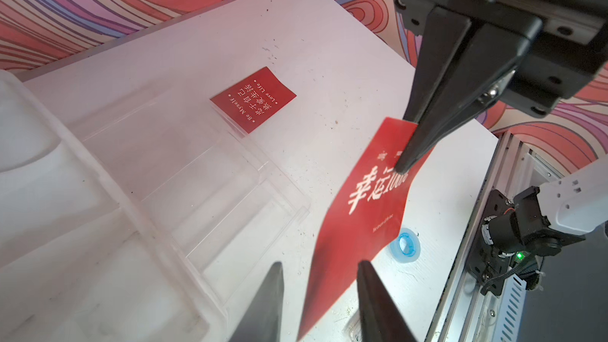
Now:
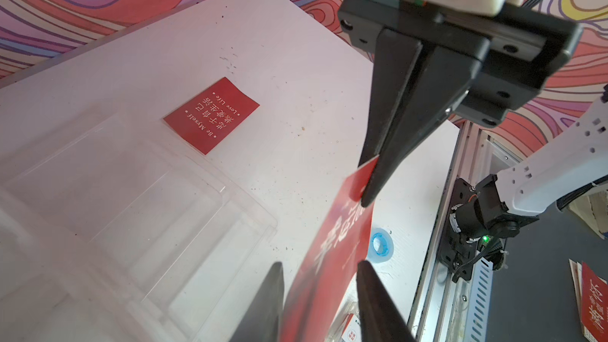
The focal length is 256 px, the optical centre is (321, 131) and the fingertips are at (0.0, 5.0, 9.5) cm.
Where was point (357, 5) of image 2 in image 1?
out of view
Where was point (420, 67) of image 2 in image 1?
[466, 43]
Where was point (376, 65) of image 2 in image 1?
[424, 41]
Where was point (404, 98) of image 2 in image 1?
[448, 72]
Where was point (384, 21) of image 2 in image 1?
[437, 0]
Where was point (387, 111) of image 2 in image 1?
[430, 83]
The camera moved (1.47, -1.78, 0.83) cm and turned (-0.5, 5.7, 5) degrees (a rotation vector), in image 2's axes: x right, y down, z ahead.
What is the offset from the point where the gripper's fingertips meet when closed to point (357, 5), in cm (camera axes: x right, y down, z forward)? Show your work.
In image 1: out of view, so can't triangulate
Estimated depth ≈ 13.7 cm
Right of the camera ≈ 1.9 cm
Down from the camera ≈ -6.4 cm
From the fingertips = (right, down, depth) − fingertips = (1.9, -6.4, 13.7) − (0.0, 5.0, 9.5) = (1.9, -11.4, 4.2) cm
Between the fingers? no
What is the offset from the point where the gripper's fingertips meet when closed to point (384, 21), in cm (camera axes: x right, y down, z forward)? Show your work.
In image 1: (437, 0)
Lens distortion: small
Without the rotation = (437, 0) rotated by (0.5, -5.7, -5) degrees = (397, -6)
Disparity in y = -6 − 21 = -27 px
Pixels from centre = -6 − 131 = -137 px
Depth = (focal length × move down − pixels from centre × move ahead) ÷ disparity = (256 × (-1.78) − (-137) × 0.83) ÷ (-27) = (-455.68 − (-113.71)) ÷ (-27) = -341.97 ÷ (-27) = 12.7 cm
Right of the camera ≈ 3.1 cm
Down from the camera ≈ -5.1 cm
From the fingertips = (right, down, depth) − fingertips = (3.1, -5.1, 12.7) − (0.0, 5.0, 9.5) = (3.1, -10.1, 3.2) cm
Between the fingers? no
